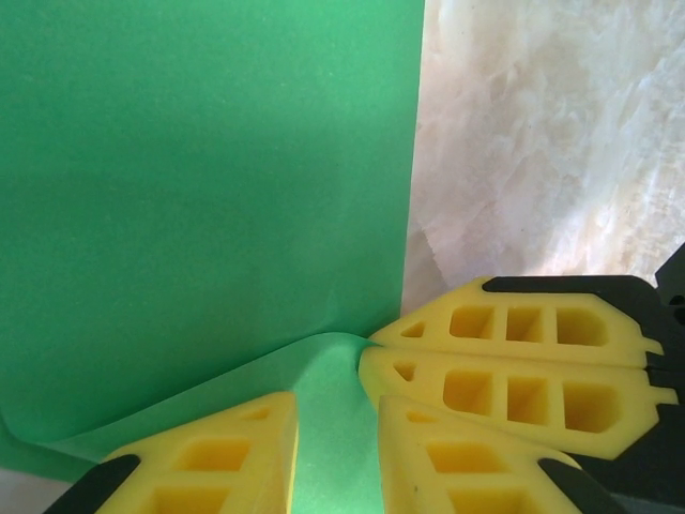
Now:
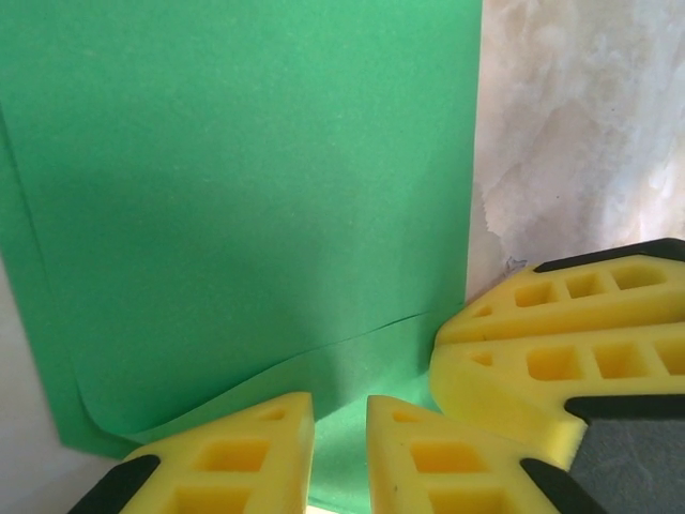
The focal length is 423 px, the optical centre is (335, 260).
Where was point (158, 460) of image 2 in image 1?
on the gripper
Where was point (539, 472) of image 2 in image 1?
on the gripper
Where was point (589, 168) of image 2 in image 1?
[548, 207]
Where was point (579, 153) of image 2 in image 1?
[541, 194]
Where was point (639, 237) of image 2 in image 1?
[585, 267]
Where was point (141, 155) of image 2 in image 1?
[208, 185]
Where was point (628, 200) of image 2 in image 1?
[578, 235]
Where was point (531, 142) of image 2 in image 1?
[503, 184]
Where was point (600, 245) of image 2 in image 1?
[553, 273]
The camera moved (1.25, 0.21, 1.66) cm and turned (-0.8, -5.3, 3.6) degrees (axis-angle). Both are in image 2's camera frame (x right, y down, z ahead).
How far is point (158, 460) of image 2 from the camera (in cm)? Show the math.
Same point in image 1: it moves with the camera, so can't triangulate
Estimated depth: about 6.3 cm
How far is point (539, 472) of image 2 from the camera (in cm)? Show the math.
Same point in image 1: it moves with the camera, so can't triangulate
Estimated depth: about 6.1 cm
